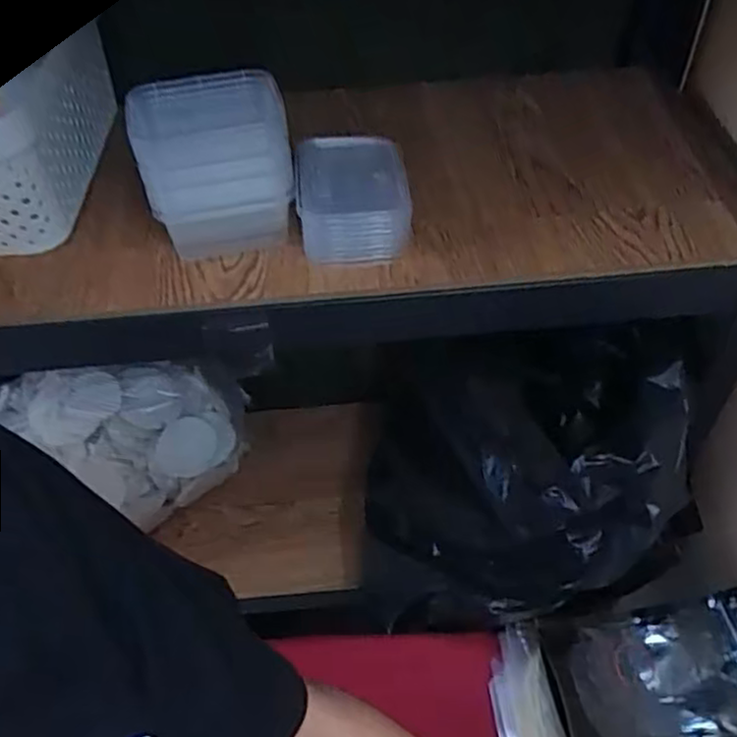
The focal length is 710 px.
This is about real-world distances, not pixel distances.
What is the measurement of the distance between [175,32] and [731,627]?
0.718 m

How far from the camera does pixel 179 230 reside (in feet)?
1.736

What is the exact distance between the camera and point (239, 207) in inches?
20.38

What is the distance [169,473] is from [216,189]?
1.576ft

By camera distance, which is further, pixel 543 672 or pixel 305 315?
pixel 543 672

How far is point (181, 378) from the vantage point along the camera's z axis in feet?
2.864

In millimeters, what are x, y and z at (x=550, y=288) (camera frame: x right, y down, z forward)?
(138, -61, 534)

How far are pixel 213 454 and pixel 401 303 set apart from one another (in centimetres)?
46.9

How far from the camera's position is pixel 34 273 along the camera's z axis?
0.564 meters

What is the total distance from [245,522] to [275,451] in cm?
12.2

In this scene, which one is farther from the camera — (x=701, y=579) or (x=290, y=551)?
(x=290, y=551)

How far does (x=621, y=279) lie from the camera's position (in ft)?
1.751

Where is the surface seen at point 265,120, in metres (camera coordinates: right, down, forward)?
(-0.075, -0.181, 0.515)

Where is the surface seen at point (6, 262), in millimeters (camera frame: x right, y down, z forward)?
(-294, -86, 573)

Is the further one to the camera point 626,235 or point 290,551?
point 290,551

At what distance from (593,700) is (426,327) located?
1.113 feet

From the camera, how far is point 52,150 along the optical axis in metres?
0.575

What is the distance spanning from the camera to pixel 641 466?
0.509 meters

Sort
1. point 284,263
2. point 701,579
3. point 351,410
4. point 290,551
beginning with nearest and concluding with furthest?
point 284,263
point 701,579
point 290,551
point 351,410

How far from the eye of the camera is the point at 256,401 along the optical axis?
1.075 meters

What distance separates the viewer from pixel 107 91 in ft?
2.221

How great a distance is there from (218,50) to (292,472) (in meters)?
0.600

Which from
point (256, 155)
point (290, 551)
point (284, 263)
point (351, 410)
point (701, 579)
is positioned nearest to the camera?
point (256, 155)
